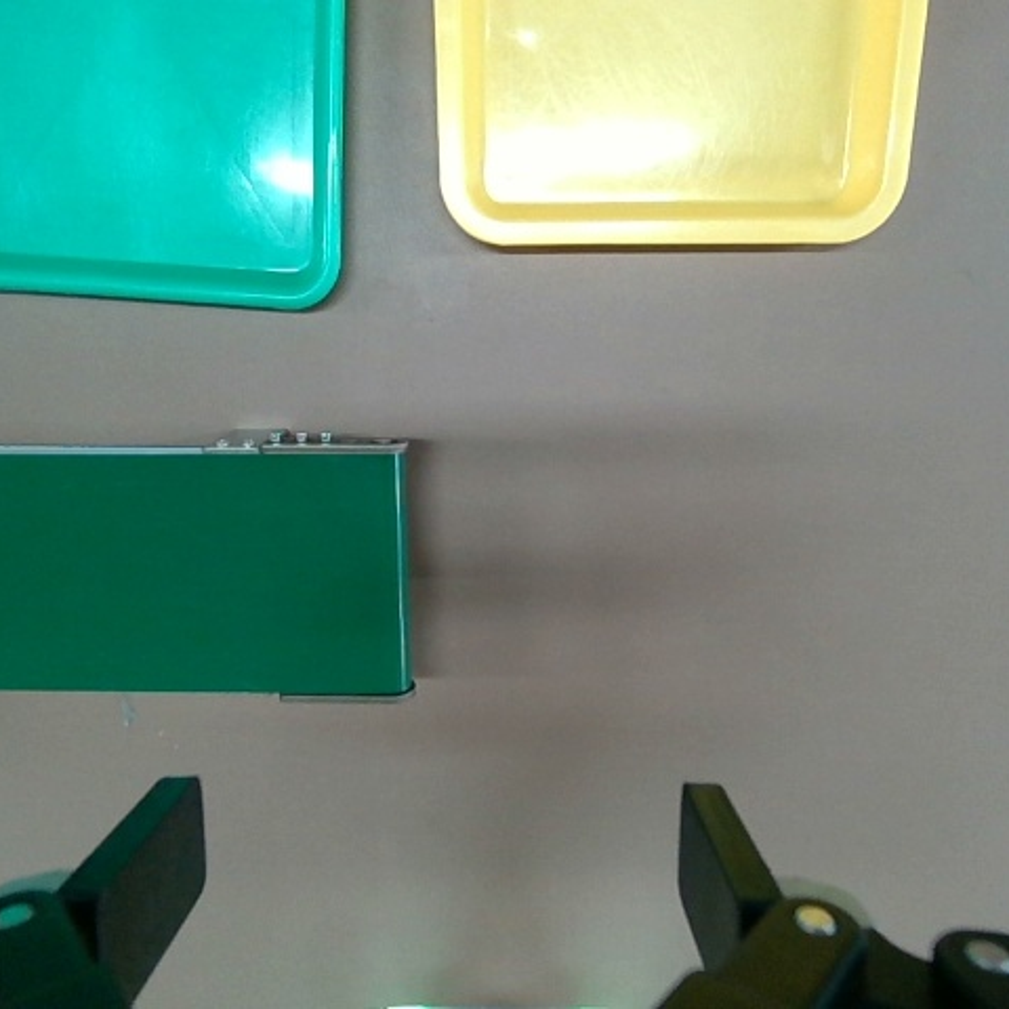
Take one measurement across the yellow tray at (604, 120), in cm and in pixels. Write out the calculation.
True span ≈ 26.4 cm
Opposite edges: (440, 122), (911, 122)
Apparent span = 911 - 440 = 471 px
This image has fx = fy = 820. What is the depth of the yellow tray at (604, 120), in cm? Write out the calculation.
Distance = focal length × true span / apparent span = 820 × 26.4 / 471 = 46.0 cm
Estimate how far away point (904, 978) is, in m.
0.10
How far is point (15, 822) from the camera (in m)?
0.61
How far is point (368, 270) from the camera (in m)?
0.50
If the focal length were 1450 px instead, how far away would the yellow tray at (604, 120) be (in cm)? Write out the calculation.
Distance = focal length × true span / apparent span = 1450 × 26.4 / 471 = 81.3 cm
